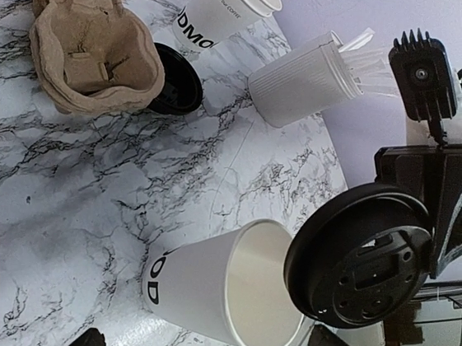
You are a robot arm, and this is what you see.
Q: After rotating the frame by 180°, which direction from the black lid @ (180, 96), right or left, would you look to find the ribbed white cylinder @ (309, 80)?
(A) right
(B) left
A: (B)
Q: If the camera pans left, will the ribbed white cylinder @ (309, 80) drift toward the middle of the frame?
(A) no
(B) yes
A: (A)
